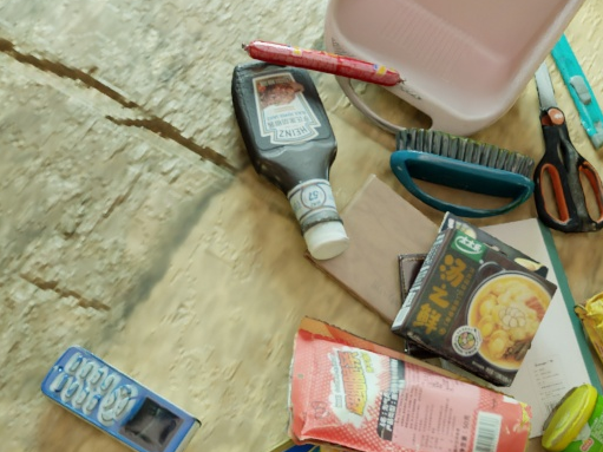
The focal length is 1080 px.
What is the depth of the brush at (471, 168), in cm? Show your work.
Edges: (391, 155), (532, 194)
Real size parallel to the image plane ≈ 14.0 cm
Size in pixels = sqrt((532 - 391)^2 + (194 - 155)^2) = 146 px
Distance = focal length * real size / size in pixels = 1080 * 14.0 / 146 = 103.6 cm
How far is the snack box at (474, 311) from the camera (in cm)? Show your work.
Edges: (483, 228), (423, 358)
Real size parallel to the image plane ≈ 12.7 cm
Size in pixels = sqrt((483 - 423)^2 + (358 - 228)^2) = 143 px
Distance = focal length * real size / size in pixels = 1080 * 12.7 / 143 = 95.9 cm
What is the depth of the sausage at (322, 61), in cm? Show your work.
Edges: (243, 47), (401, 78)
Real size parallel to the image plane ≈ 14.8 cm
Size in pixels = sqrt((401 - 243)^2 + (78 - 47)^2) = 161 px
Distance = focal length * real size / size in pixels = 1080 * 14.8 / 161 = 99.3 cm
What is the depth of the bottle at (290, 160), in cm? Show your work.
Edges: (263, 62), (329, 259)
Real size parallel to the image plane ≈ 18.8 cm
Size in pixels = sqrt((329 - 263)^2 + (259 - 62)^2) = 208 px
Distance = focal length * real size / size in pixels = 1080 * 18.8 / 208 = 97.6 cm
